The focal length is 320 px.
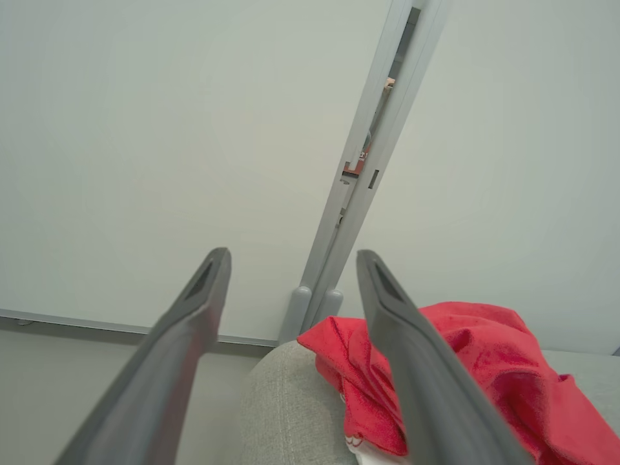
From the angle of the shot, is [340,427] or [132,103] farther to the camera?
[132,103]

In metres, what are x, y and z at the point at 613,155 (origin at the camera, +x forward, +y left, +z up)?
(0.671, -0.593, 0.151)

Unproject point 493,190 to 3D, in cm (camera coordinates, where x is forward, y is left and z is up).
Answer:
(67.1, -35.8, 8.0)

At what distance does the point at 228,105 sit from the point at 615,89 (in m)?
0.680

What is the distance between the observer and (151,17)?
450 millimetres

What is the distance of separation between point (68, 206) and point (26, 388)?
336mm

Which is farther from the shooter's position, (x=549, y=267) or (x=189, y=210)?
(x=549, y=267)

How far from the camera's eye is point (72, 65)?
0.456 metres

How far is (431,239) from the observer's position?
27.30 inches

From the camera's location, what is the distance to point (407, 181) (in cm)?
63.5

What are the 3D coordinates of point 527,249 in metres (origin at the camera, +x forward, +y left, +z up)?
(0.742, -0.473, -0.038)

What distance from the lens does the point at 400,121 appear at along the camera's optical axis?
588 mm

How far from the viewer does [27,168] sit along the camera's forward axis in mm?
496

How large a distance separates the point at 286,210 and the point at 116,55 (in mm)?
352

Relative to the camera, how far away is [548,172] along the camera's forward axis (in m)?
0.668

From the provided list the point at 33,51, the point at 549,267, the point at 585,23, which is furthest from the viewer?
the point at 549,267

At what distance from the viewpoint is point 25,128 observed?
47.5 centimetres

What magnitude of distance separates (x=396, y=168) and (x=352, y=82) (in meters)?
0.169

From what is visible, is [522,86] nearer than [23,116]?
No

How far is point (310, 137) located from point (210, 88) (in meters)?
0.176

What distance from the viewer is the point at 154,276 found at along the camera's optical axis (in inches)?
24.01

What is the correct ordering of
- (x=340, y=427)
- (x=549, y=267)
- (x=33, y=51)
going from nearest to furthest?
(x=340, y=427) → (x=33, y=51) → (x=549, y=267)

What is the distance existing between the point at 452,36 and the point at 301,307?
535 mm
